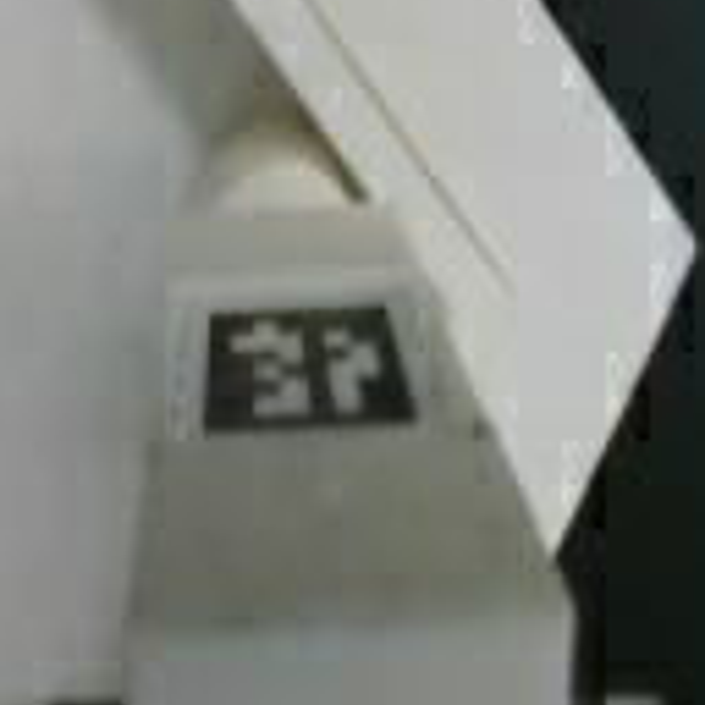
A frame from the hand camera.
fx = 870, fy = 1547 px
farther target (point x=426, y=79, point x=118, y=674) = point x=118, y=674
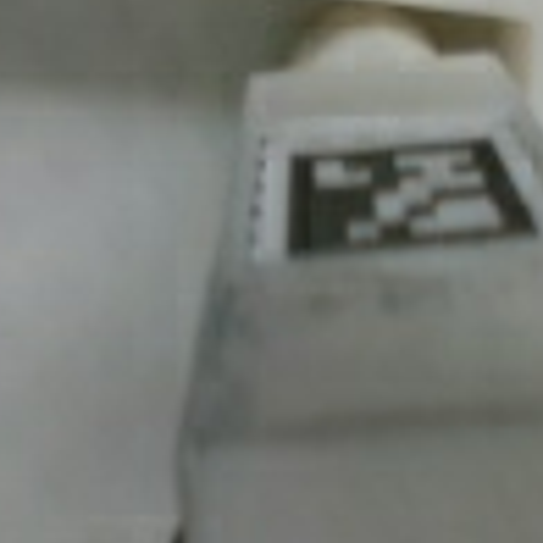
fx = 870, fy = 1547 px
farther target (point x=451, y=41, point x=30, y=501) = point x=30, y=501
